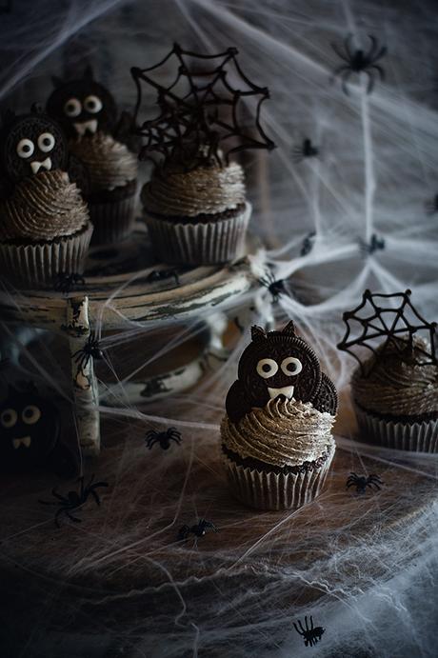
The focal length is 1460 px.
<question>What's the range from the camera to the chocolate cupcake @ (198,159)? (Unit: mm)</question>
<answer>roughly 865 mm</answer>
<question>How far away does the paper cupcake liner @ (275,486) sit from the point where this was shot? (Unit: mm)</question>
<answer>roughly 779 mm</answer>
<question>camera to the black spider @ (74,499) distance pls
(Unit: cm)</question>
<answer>roughly 80.4 cm</answer>
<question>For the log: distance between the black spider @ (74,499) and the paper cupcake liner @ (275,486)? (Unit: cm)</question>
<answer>roughly 11.3 cm</answer>
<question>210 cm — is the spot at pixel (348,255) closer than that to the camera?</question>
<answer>yes</answer>
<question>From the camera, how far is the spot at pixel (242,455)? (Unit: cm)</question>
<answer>roughly 77.6 cm</answer>
